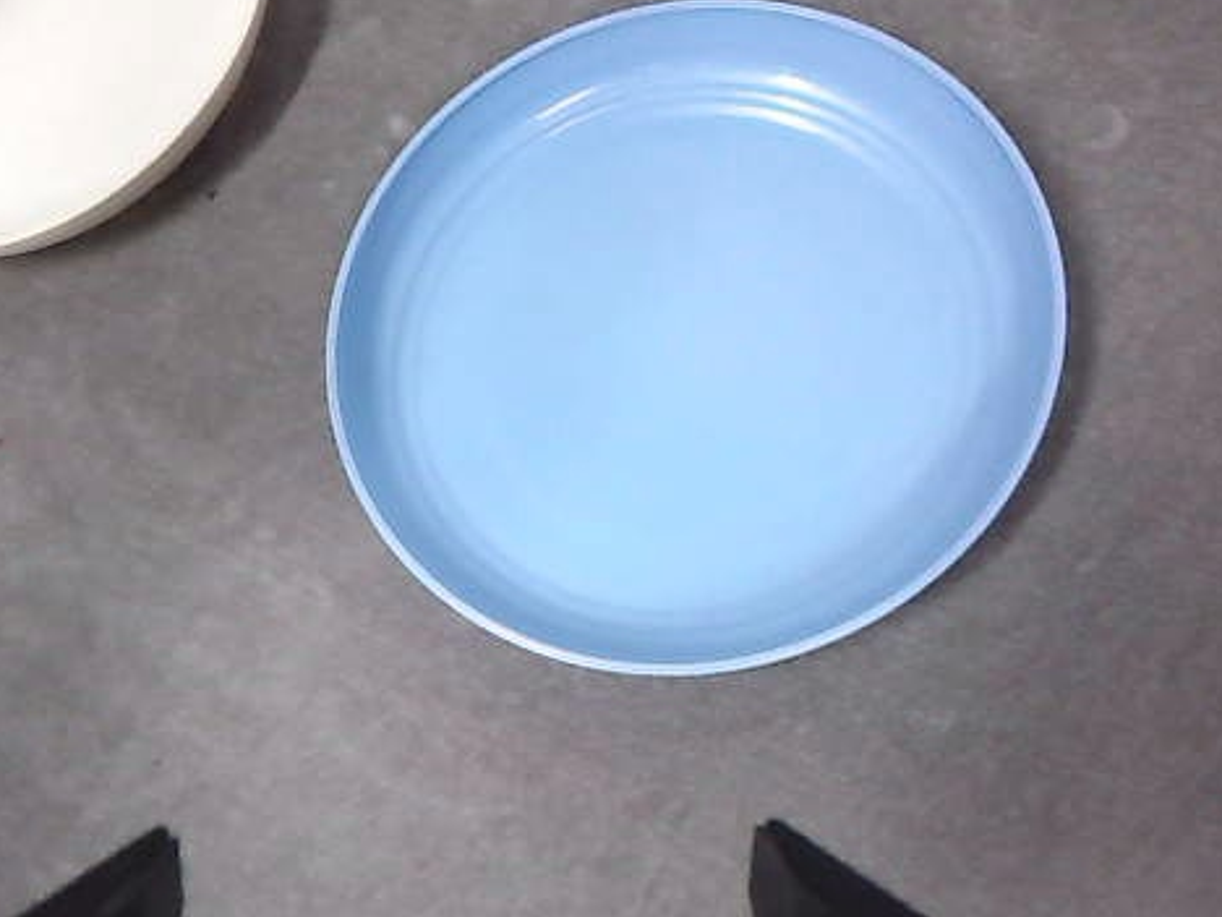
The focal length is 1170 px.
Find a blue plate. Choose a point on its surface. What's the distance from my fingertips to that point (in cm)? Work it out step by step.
Where the fingertips would meet: at (474, 864), depth ≈ 12.3 cm
Blue plate: at (695, 325), depth ≈ 34.6 cm
Ahead = object depth − fingertip depth = 34.6 − 12.3 = 22.3 cm
Right of the fingertips ≈ 6.7 cm
Down from the fingertips ≈ -10.5 cm
Distance = √(ahead² + right² + down²) = √(22.3² + 6.7² + (-10.5)²) = 25.5 cm
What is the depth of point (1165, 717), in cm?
29.6
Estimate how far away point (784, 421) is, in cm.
33.2
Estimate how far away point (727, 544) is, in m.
0.327
